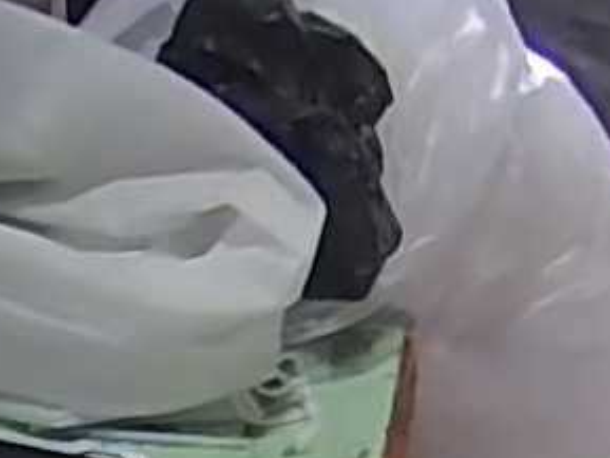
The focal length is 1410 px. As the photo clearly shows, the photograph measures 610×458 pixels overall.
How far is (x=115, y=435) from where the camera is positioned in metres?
0.71

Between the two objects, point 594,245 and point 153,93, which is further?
point 594,245

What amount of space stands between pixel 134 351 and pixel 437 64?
0.914ft

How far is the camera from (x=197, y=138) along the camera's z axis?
727 mm

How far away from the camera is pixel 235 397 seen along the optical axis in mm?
730

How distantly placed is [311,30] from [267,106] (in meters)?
0.07

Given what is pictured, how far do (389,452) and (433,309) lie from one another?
0.382 ft

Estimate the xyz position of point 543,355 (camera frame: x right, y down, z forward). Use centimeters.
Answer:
(14.2, 7.7, 87.3)

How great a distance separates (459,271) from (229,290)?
0.612 feet

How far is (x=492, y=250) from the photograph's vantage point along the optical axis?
0.83 metres

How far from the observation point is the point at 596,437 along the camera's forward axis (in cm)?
91.3

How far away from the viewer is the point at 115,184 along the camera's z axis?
0.77 metres

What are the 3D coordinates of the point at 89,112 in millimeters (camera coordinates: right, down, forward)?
(-115, -62, 749)

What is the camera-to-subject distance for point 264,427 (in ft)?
2.41

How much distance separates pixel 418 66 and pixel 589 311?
0.18m

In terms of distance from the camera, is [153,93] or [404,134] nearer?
[153,93]

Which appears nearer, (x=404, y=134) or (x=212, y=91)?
(x=212, y=91)

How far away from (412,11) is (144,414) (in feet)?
1.00

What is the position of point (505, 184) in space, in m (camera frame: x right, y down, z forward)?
(0.113, -0.025, 0.830)

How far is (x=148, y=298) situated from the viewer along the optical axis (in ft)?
2.19

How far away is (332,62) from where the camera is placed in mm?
796
